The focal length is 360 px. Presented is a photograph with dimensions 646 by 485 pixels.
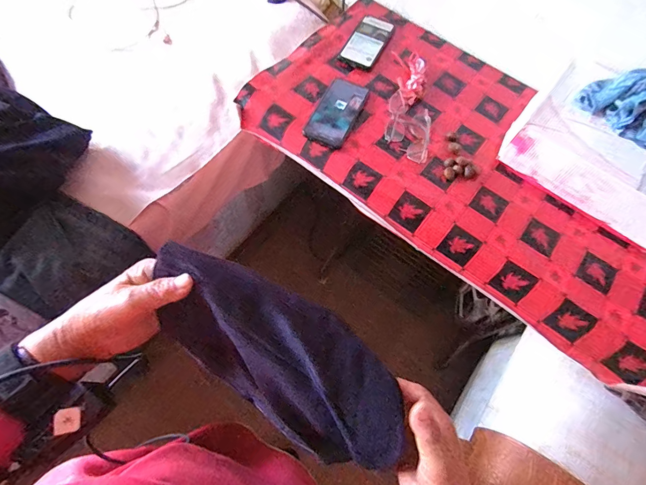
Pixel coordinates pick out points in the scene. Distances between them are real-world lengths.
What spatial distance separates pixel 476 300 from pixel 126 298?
849 millimetres

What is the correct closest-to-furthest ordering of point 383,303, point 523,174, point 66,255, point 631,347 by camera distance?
point 631,347 < point 66,255 < point 523,174 < point 383,303

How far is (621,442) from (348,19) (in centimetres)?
97.4

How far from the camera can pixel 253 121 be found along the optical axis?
0.693m

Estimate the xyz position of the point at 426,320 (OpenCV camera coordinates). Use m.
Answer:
(0.369, 0.277, 1.280)

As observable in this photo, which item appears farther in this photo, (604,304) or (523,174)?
(523,174)

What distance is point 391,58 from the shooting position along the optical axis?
0.762 meters

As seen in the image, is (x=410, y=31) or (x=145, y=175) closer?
(x=145, y=175)

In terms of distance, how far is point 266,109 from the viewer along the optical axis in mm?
695

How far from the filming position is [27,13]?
0.837 m

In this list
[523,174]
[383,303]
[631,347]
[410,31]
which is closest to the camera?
[631,347]

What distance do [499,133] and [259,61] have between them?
0.533 meters

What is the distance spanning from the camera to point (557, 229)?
628 millimetres

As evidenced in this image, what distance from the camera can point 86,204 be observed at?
2.012ft

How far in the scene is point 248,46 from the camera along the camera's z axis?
2.662 feet

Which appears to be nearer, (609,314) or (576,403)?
(609,314)

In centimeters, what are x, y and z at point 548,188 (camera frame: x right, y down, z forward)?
(39.8, -9.6, 63.3)

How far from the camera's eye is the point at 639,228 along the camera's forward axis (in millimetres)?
583

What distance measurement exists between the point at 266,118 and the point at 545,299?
0.582m

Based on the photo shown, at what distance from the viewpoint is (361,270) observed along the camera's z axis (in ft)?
4.556

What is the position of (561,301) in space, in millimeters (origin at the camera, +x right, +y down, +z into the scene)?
(374, 93, 561)

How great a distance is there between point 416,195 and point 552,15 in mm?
459

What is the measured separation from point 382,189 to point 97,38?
73.1 centimetres
